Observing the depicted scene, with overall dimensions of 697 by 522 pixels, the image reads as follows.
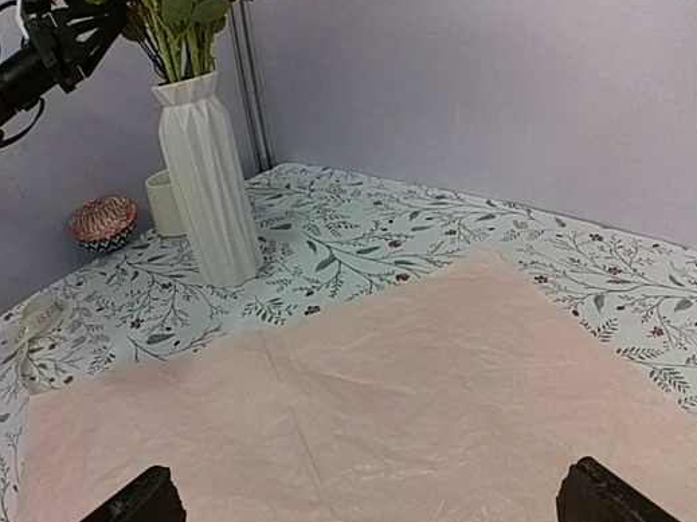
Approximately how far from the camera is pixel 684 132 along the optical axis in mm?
405

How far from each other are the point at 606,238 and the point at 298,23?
584 millimetres

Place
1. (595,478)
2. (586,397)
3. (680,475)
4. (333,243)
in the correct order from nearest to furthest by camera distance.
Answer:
(595,478), (680,475), (586,397), (333,243)

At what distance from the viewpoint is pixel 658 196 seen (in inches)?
18.14

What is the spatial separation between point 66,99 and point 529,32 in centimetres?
67.5

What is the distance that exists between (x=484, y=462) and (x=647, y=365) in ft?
0.576

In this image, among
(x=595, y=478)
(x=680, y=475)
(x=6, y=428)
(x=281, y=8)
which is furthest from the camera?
(x=281, y=8)

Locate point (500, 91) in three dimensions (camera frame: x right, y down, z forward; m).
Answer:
(0.195, -0.219, 0.543)

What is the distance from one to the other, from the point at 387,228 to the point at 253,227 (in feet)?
0.583

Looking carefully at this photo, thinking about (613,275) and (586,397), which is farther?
(613,275)

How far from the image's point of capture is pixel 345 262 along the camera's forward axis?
21.20 inches

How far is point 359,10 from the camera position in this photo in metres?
0.616

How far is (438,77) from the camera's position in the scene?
0.591m

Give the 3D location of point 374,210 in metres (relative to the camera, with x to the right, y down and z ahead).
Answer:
(0.036, -0.073, 0.652)

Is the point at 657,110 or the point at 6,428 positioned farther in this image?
the point at 657,110

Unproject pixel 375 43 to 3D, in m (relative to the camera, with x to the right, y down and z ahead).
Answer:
(0.038, -0.324, 0.630)

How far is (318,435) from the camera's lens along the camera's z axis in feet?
1.061

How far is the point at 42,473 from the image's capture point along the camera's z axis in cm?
30.1

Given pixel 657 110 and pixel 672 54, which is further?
pixel 657 110

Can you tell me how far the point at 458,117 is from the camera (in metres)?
0.603

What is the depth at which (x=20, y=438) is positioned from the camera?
1.107ft

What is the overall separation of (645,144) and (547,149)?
13.0 centimetres

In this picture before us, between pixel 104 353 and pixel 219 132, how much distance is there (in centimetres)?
26.7
